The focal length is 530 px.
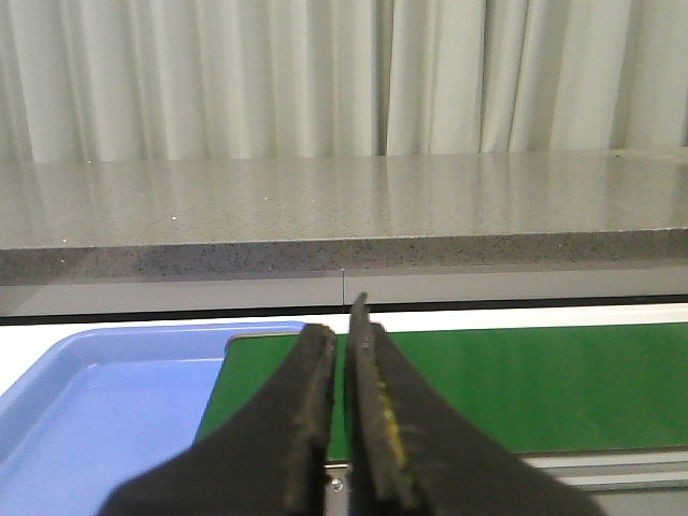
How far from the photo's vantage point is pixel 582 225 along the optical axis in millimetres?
625

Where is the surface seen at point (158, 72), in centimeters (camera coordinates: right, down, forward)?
(-38.7, -33.6, 110.2)

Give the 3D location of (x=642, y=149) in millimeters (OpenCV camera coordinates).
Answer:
(648, -183, 1159)

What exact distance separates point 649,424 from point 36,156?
120.2cm

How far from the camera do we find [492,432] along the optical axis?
324mm

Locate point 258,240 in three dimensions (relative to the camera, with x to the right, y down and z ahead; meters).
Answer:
(-0.100, 0.007, 0.607)

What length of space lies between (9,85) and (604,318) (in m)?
1.174

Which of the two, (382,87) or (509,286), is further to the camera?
(382,87)

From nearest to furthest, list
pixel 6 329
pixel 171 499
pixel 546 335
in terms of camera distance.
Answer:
pixel 171 499
pixel 546 335
pixel 6 329

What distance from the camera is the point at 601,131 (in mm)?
1167

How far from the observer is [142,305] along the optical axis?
63.1 cm

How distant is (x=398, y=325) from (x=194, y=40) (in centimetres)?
79.7

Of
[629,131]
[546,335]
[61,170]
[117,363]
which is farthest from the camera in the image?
[629,131]

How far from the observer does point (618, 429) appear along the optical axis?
318 mm

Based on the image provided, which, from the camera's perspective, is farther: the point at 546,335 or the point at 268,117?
the point at 268,117

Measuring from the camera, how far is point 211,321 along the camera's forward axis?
0.624 meters

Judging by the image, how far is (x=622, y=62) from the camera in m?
1.128

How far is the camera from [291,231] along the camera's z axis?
640 mm

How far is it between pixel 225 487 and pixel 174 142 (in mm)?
1170

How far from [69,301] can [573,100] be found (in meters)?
1.056

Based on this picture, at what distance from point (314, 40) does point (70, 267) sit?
69.9 cm

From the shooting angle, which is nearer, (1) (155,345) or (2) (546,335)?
(2) (546,335)

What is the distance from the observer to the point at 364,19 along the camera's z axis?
1.084 metres
